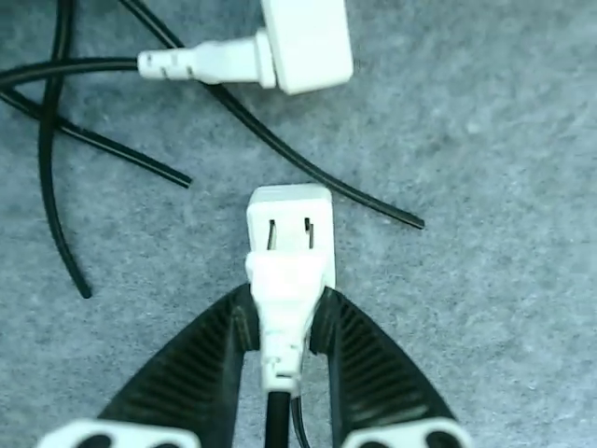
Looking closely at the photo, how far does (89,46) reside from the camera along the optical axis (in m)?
0.13

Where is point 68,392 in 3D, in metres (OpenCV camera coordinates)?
(-0.116, 0.080, 0.202)

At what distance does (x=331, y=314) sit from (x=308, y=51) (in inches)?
2.73

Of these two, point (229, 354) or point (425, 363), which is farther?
point (425, 363)

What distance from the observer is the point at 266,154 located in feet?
0.49

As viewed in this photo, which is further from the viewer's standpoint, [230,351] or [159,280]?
[159,280]

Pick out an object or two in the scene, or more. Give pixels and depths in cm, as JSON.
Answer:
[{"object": "prongs", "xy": [271, 236], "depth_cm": 14.1}, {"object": "white outlet socket", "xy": [290, 210], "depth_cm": 13.9}, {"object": "white two-prong plug", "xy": [284, 274], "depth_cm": 12.2}, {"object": "grey carpet", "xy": [485, 309], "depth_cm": 18.0}]

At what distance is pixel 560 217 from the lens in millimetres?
161

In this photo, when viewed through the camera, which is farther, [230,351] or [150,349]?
[150,349]

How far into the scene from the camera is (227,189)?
0.509 ft

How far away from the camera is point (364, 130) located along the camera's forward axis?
0.15 metres

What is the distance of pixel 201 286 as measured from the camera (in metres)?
0.17

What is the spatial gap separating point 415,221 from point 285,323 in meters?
0.07

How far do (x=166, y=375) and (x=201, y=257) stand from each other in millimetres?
82

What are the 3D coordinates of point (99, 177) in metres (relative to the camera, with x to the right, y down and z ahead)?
(-0.076, -0.017, 0.153)

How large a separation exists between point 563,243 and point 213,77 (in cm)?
14.4

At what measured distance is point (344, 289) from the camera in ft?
0.58

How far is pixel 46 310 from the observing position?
0.590 feet
